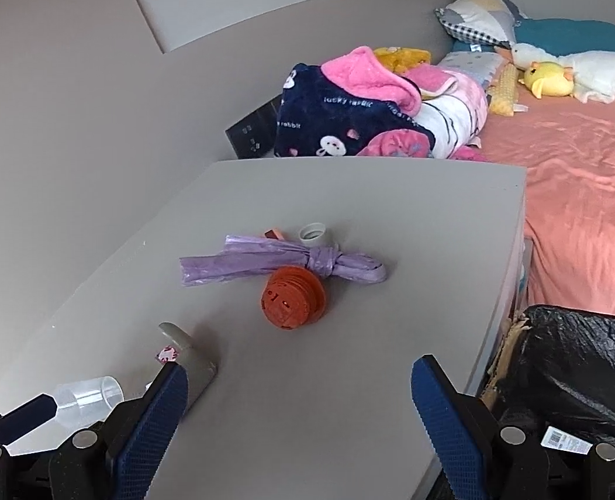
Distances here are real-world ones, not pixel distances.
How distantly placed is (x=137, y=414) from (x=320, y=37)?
90.8cm

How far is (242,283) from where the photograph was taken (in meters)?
0.325

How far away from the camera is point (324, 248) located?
0.280m

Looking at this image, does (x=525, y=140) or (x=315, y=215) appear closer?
(x=315, y=215)

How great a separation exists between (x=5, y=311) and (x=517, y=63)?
179.0 centimetres

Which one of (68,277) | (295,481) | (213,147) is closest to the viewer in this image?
(295,481)

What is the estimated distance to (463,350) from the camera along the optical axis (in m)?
0.202

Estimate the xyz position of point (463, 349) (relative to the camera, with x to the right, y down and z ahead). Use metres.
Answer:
(0.097, 0.060, 0.202)

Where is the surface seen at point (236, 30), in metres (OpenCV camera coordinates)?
(-0.133, -0.426, 0.591)

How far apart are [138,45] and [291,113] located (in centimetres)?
30.0

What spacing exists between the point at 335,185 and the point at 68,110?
0.385 m

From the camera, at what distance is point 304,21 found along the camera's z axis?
728mm

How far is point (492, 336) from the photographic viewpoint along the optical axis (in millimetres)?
219

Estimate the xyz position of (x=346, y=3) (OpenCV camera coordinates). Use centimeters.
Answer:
(11.5, -70.5, 84.5)

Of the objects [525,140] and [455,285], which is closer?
[455,285]

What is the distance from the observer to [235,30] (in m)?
0.591

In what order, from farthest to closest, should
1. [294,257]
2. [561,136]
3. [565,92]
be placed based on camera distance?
1. [565,92]
2. [561,136]
3. [294,257]

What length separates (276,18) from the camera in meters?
0.663

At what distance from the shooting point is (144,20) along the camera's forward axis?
448mm

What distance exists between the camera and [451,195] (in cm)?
32.0

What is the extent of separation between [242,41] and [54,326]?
593 millimetres

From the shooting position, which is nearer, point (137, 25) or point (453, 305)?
point (453, 305)

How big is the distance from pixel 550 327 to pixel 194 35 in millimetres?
669
